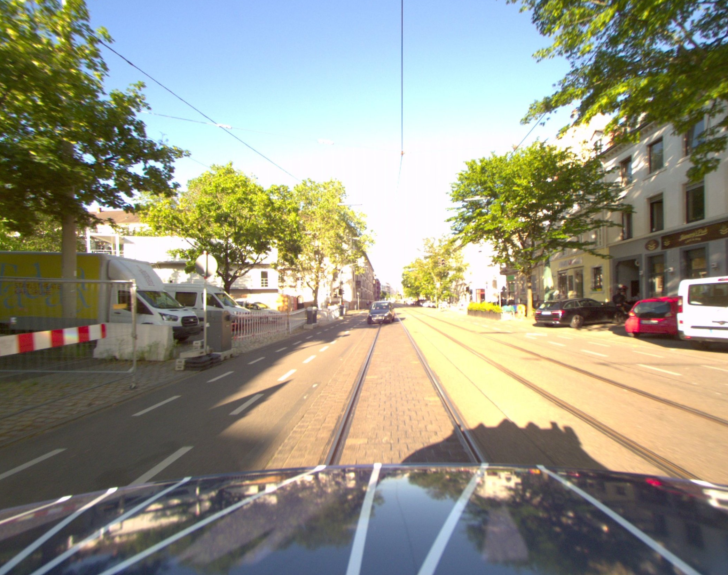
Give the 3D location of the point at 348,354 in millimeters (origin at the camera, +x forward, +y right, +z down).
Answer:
(10181, -471, 2172)

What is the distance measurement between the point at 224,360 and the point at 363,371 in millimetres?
4278

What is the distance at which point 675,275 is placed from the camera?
15245 mm

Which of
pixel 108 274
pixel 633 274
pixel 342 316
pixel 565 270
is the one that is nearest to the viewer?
pixel 108 274

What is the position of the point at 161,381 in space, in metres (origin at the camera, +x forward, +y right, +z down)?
(7.49, -4.69, 2.20)

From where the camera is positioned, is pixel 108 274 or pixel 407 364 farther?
pixel 108 274

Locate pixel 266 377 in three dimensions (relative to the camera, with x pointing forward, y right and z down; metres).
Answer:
(7.54, -2.31, 2.14)

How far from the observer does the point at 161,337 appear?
9102 millimetres

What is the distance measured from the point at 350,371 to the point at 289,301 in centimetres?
2961

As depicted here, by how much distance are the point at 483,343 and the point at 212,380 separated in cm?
926

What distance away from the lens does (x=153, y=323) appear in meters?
11.3

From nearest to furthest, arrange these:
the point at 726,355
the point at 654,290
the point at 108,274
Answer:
the point at 726,355 < the point at 108,274 < the point at 654,290

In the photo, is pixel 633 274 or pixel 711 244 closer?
pixel 711 244

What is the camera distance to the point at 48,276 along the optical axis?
11.6 metres

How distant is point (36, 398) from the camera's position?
6.16 m

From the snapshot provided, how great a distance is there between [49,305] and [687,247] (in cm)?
2678

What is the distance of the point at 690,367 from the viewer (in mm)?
7427

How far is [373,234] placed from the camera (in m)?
51.1

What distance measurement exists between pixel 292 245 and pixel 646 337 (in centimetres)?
1823

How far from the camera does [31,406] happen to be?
5.72 m

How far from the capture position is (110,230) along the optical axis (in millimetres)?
9627

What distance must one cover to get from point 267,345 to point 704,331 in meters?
13.8

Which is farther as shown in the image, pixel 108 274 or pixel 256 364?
pixel 108 274
